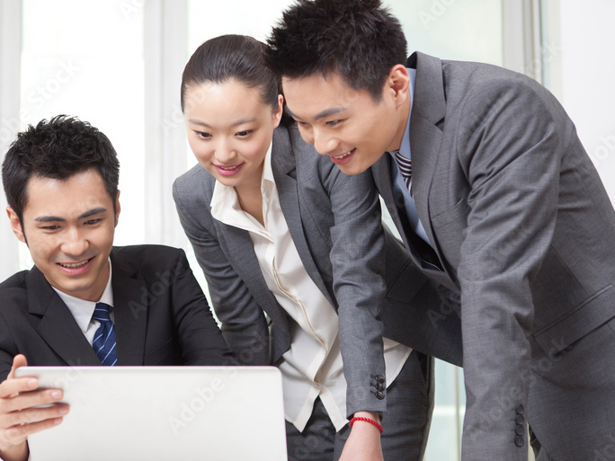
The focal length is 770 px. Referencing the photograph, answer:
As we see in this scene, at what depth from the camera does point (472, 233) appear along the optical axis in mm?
1209

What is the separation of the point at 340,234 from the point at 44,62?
234 cm

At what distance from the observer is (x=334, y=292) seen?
5.51ft

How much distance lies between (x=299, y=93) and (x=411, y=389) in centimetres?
78

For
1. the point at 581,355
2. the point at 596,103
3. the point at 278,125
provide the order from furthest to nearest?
the point at 596,103, the point at 278,125, the point at 581,355

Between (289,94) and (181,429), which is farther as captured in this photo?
(289,94)

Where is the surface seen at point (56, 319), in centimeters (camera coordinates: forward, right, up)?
(159, -53, -19)

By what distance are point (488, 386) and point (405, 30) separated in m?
2.52

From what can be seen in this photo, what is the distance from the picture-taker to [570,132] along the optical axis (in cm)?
136

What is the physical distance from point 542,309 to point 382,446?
0.58m

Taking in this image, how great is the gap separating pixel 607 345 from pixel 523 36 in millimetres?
2325

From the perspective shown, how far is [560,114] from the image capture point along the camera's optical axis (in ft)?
4.44

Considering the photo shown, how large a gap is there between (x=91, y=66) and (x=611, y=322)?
271 cm

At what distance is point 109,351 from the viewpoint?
65.5 inches

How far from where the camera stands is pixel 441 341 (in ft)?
5.71

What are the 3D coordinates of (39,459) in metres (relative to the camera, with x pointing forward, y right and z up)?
(1.09, -0.38, -0.33)

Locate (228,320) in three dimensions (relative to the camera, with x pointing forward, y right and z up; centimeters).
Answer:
(189, -19, -22)

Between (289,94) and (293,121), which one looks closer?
(289,94)

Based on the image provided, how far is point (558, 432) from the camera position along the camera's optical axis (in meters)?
1.45

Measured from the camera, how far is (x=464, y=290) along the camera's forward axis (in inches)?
47.0

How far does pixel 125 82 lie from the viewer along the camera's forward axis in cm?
343

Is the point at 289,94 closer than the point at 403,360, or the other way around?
the point at 289,94

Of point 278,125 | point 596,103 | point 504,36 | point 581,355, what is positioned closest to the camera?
point 581,355
